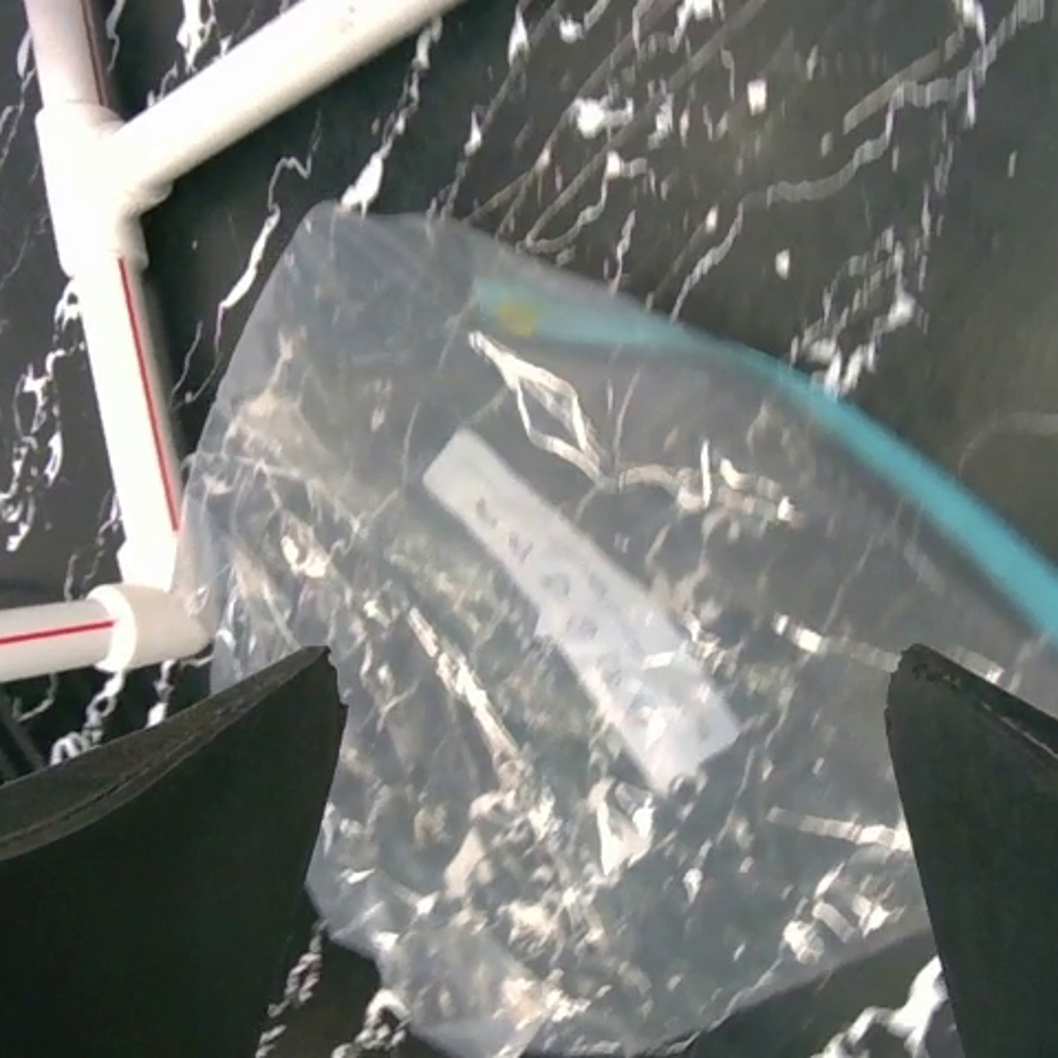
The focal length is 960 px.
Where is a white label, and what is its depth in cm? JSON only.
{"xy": [605, 622], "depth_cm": 31.0}
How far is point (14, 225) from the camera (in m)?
0.471
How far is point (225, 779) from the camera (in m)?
0.104
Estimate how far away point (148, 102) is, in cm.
40.9
